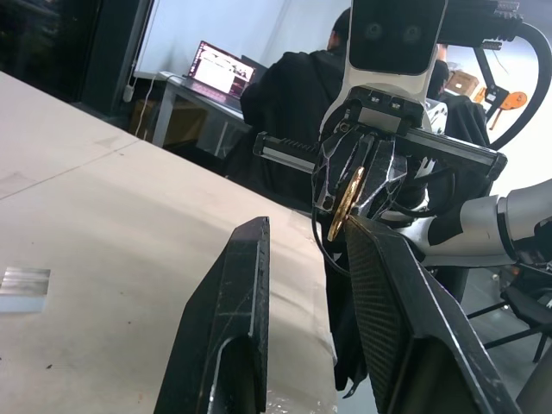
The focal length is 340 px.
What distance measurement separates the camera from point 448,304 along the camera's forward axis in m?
0.064

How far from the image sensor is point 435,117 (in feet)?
0.793

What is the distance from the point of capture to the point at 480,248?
326 mm

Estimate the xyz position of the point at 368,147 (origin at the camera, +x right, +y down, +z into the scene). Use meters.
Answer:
(0.040, -0.026, 0.148)

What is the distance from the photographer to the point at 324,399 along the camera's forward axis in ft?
0.990

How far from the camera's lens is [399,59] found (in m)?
0.156

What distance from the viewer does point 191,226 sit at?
0.454 m

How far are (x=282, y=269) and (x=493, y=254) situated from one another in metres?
0.247

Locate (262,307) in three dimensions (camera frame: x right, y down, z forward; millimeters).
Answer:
(-3, 19, 66)

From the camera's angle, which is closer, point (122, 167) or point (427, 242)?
point (427, 242)

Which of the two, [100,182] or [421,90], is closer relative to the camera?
[421,90]

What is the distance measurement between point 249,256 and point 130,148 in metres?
0.575

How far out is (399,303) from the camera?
62 mm

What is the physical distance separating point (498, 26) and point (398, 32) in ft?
0.144

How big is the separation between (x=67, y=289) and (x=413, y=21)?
30.6 centimetres

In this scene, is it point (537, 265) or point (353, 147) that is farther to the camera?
point (537, 265)

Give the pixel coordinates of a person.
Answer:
(289, 103)

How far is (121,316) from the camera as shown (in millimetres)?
279
